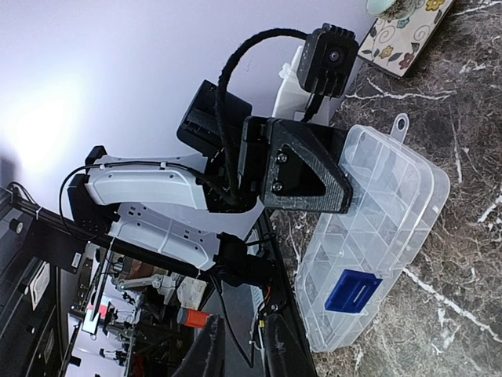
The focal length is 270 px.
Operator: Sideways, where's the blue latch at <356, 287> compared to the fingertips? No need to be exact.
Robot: Right 5 centimeters.
